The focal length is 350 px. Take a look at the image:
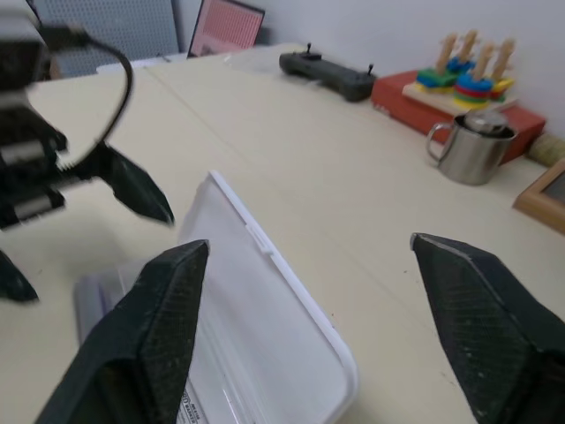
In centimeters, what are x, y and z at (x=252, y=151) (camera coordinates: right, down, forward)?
(-3.5, -8.5, 49.2)

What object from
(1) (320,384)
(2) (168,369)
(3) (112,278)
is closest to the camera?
(2) (168,369)

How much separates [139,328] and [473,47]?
0.69m

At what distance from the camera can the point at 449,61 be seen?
55.9 centimetres

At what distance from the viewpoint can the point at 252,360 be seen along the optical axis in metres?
0.23

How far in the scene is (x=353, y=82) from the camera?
0.64 metres

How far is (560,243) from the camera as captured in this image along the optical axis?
38.0cm

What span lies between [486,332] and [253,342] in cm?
18.0

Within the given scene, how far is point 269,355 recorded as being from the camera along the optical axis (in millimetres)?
212

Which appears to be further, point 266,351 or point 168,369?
point 266,351

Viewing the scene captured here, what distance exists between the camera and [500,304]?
6.3 centimetres

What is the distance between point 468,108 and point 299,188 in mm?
293

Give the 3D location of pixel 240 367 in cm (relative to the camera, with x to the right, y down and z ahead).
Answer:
(-2.6, 10.7, 23.8)

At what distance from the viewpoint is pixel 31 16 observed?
0.536 ft

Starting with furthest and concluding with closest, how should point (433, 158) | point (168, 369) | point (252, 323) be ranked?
point (433, 158), point (252, 323), point (168, 369)

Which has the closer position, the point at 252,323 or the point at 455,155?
the point at 252,323

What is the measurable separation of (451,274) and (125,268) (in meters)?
0.29

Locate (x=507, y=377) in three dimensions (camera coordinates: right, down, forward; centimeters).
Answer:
(4.1, 3.0, 6.2)

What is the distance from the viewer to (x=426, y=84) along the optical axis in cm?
54.4

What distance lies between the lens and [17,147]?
0.18 m

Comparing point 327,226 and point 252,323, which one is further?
point 327,226

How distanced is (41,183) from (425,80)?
0.54m

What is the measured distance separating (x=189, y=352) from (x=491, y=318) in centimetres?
6.4
